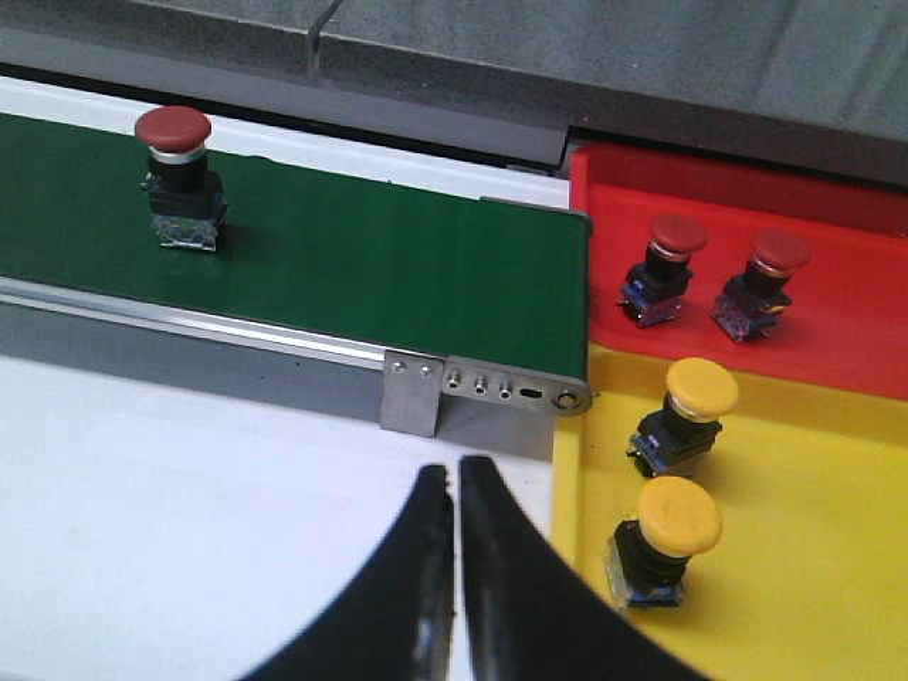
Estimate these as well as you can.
The left/right displacement of the dark red-capped push button @ (x=175, y=175) relative to the tool tip is 15 centimetres to the left.
The estimated depth of the dark red-capped push button @ (x=175, y=175) from the camera is 37 centimetres.
To point straight at the dark red-capped push button @ (x=175, y=175), the robot's hand shifts in its camera picture up.
